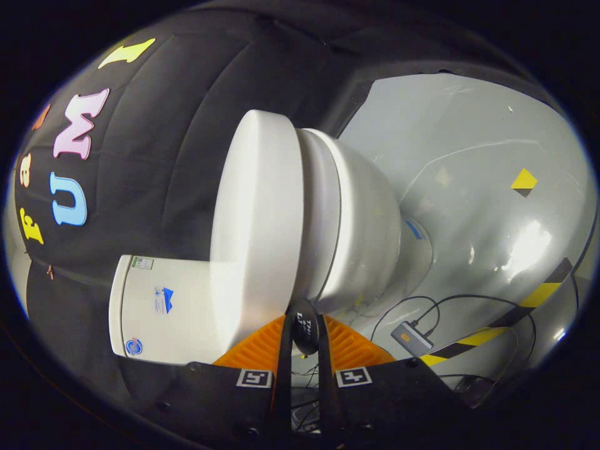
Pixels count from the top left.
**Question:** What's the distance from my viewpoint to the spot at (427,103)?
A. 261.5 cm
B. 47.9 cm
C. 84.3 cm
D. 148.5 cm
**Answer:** B

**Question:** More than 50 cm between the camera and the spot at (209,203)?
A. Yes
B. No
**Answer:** A

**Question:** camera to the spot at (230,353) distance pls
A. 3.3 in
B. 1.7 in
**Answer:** A

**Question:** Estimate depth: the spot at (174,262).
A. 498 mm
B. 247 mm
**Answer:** A

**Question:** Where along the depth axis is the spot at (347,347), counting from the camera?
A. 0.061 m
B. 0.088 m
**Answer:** B

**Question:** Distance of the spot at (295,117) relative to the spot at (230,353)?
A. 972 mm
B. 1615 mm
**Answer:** A

